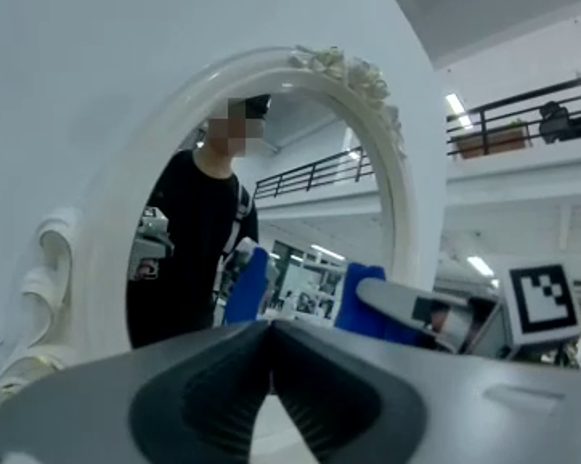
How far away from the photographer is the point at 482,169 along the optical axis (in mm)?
2147

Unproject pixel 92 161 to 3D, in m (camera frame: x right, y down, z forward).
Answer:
(-0.193, -0.065, 0.184)

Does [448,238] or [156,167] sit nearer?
[156,167]

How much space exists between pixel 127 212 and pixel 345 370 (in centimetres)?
22.0

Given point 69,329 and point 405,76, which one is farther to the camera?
point 405,76

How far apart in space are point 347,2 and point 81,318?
745mm

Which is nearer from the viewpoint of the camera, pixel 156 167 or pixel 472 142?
pixel 156 167

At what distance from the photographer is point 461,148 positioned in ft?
8.82

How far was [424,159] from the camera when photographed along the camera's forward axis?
0.60 m

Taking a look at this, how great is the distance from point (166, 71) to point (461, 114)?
3766 millimetres

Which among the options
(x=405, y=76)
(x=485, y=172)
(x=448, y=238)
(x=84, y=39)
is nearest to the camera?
(x=84, y=39)

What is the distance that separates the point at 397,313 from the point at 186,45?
361mm

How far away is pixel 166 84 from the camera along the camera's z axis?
0.700 ft

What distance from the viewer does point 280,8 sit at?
0.30 metres

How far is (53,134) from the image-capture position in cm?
15.8

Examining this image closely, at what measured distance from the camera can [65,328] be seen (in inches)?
6.62

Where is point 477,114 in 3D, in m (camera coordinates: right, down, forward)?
(2.485, -1.440, 2.546)

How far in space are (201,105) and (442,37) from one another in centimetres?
463.8

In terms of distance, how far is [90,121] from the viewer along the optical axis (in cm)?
17.7

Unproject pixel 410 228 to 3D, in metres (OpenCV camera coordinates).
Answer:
(0.243, -0.003, 0.474)

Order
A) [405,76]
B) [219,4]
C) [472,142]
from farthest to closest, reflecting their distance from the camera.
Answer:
[472,142] → [405,76] → [219,4]

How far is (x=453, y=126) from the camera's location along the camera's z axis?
283.1 centimetres

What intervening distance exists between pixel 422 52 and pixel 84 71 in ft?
3.36
